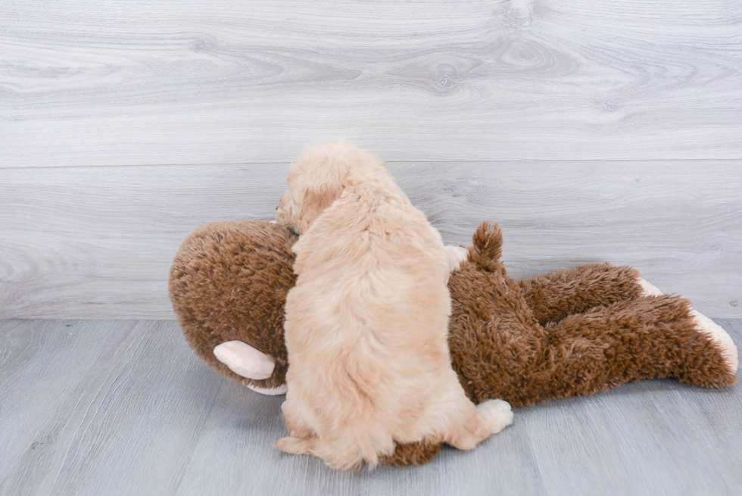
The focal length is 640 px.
I'm curious how long the brown stuffed animal located at <483, 320> is. (Unit: millimeters) Number only.
601

In the real world, how wide is the cream colored puppy located at <369, 319>? (Unit: millimeters) Number only.
154

Which of the cream colored puppy located at <369, 319> and the brown stuffed animal located at <483, 320> is at the greater distance from the camera?
brown stuffed animal

What's the as-the-crow-flies distance from the brown stuffed animal located at <483, 320> to the cream colored puppy located at <369, 319>? (Unit: millimeters) Number only.
163

